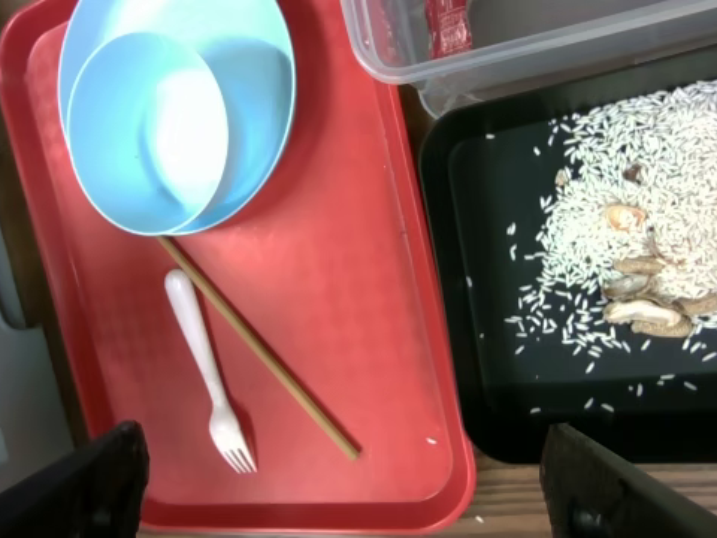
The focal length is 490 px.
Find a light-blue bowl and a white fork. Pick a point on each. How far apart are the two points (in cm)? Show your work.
Light-blue bowl: at (147, 120), depth ≈ 34.0 cm
White fork: at (223, 425), depth ≈ 34.9 cm
Difference across the image ≈ 22.3 cm
Depth difference = 34.9 − 34.0 = 0.9 cm
Straight-line distance = √(difference across the image² + depth difference²) = √(22.3² + 0.9²) = 22.3 cm
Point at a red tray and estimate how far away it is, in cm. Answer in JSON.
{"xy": [320, 262], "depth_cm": 31.7}
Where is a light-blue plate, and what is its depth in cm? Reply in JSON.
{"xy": [233, 30], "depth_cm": 30.5}
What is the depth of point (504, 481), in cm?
29.9
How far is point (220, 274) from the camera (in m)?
0.343
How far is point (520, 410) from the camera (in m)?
0.287
